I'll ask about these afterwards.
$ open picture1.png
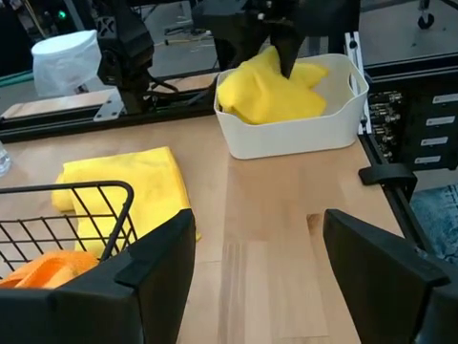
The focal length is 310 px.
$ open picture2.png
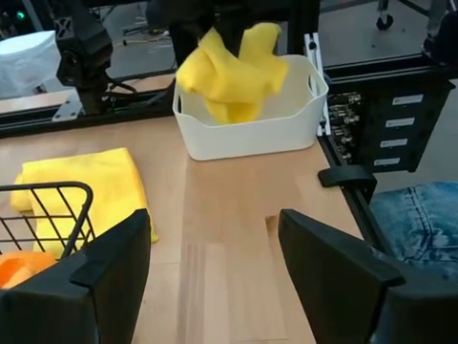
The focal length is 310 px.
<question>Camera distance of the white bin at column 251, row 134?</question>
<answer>40.6 cm</answer>
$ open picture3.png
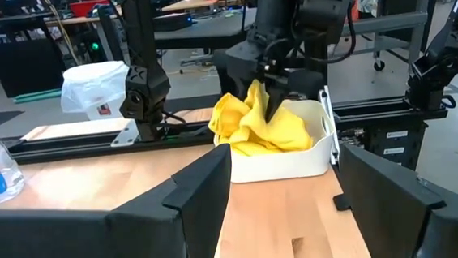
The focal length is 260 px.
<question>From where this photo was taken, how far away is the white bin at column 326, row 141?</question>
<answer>41.8 cm</answer>
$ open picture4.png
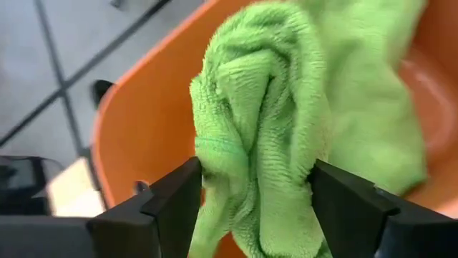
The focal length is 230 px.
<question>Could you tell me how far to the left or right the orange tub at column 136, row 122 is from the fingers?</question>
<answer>Left by 9.6 cm</answer>
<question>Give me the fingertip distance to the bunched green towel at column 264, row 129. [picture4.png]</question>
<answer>2.1 cm</answer>
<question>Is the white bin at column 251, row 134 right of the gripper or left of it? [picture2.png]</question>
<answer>Right</answer>
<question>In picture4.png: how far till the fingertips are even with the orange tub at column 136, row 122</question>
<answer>10.2 cm</answer>
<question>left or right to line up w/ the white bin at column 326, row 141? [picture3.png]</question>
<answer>Right</answer>
